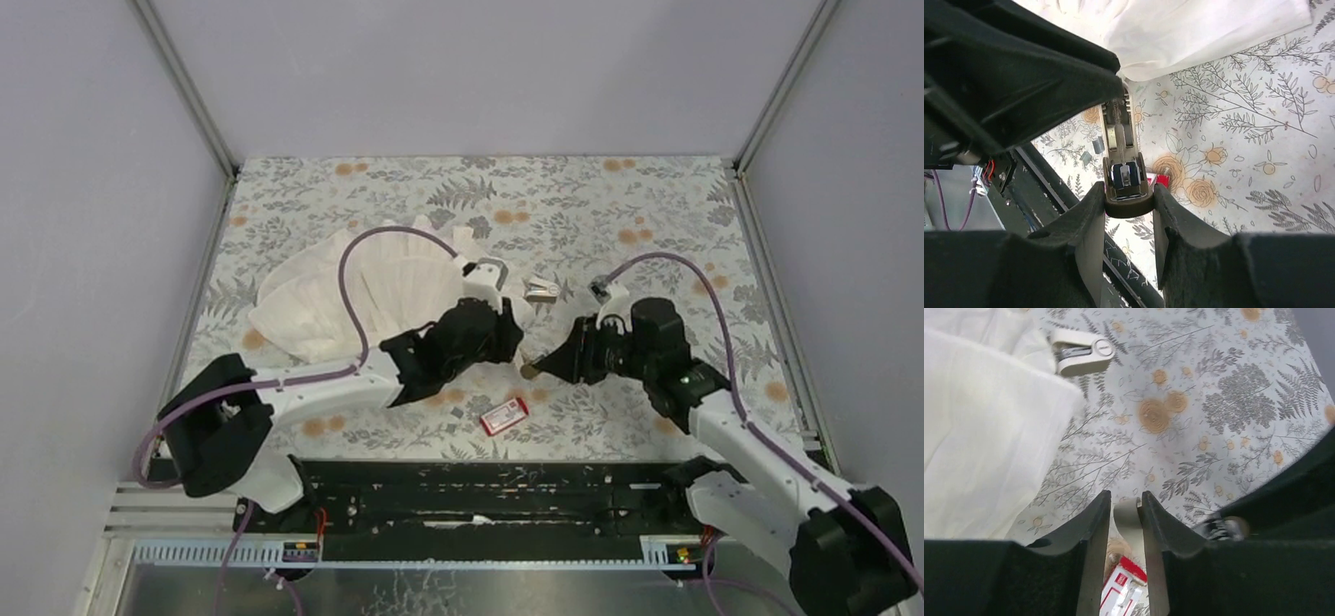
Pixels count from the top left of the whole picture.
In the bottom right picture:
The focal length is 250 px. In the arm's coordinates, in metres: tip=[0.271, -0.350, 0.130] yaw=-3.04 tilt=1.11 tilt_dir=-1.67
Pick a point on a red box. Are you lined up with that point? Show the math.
Red box: at (1125, 584)
Where the gripper would land if lowered straight down: (1082, 504)
Error right in the picture ≈ 0.041 m
Error up in the picture ≈ -0.079 m
Picture right, in the arm's axes = (cos(yaw), sin(yaw)) = (cos(-3.04), sin(-3.04)) = (-0.995, -0.101)
Picture up, in the arm's axes = (-sin(yaw), cos(yaw)) = (0.101, -0.995)
Move = error right × picture right + error up × picture up = 0.041 × (-0.995, -0.101) + (-0.079) × (0.101, -0.995) = (-0.049, 0.074) m
Goal = tip + move = (0.271, -0.350) + (-0.049, 0.074) = (0.222, -0.276) m
Length of the move = √((-0.049)² + 0.074²) = 0.089 m
Lined up (within 0.02 m)? 0.089 ≥ 0.02, so no
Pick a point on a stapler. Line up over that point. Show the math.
Stapler: at (1083, 354)
Where the gripper would land if lowered straight down: (1082, 504)
Error right in the picture ≈ -0.010 m
Error up in the picture ≈ 0.157 m
Picture right, in the arm's axes = (cos(yaw), sin(yaw)) = (cos(-3.04), sin(-3.04)) = (-0.995, -0.101)
Picture up, in the arm's axes = (-sin(yaw), cos(yaw)) = (0.101, -0.995)
Move = error right × picture right + error up × picture up = -0.010 × (-0.995, -0.101) + 0.157 × (0.101, -0.995) = (0.026, -0.155) m
Goal = tip + move = (0.271, -0.350) + (0.026, -0.155) = (0.297, -0.505) m
Length of the move = √(0.026² + (-0.155)²) = 0.157 m
Lined up before moving (within 0.02 m)? 0.157 ≥ 0.02, so no
